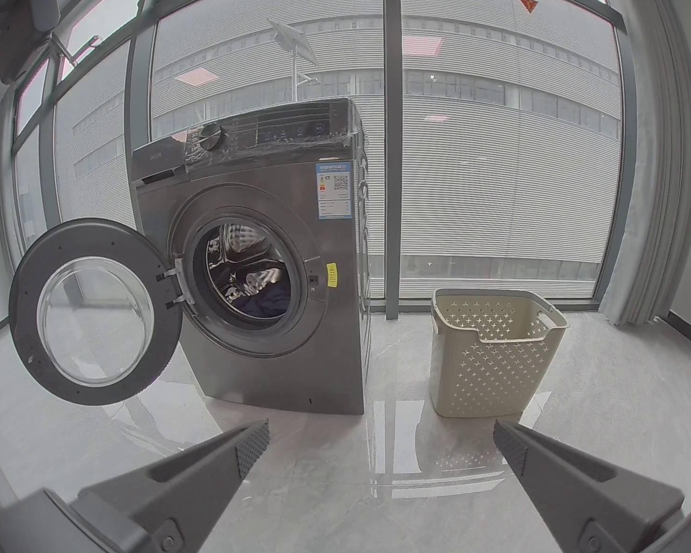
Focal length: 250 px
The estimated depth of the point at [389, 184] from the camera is 1035 mm.
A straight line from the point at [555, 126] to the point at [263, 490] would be 1884 mm long.
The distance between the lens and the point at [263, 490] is 477 mm.
